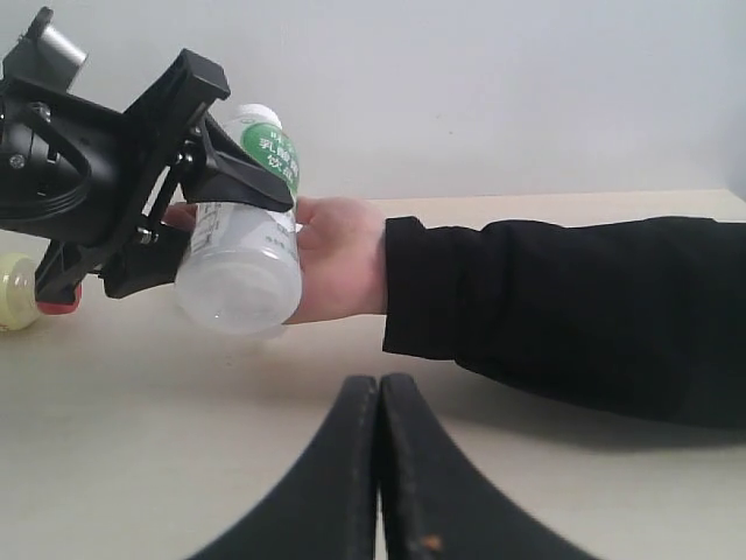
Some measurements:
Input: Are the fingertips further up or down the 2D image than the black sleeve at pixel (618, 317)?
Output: Down
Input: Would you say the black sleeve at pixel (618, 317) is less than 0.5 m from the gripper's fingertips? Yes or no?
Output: Yes
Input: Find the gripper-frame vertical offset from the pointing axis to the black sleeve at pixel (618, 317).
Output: Down by 0.070 m
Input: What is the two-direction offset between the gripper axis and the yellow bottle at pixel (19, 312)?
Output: Left by 0.277 m / down by 0.128 m
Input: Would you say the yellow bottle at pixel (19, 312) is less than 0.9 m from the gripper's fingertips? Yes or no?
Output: Yes
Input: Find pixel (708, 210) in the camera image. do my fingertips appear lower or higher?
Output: Lower
